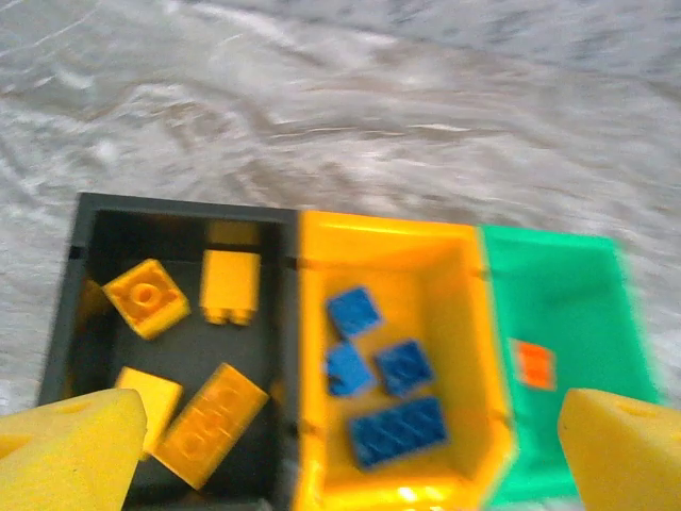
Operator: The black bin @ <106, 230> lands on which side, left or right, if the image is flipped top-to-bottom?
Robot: Left
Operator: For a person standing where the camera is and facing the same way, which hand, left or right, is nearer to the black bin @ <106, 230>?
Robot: Left
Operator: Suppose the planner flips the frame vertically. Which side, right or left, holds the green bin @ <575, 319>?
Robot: Right
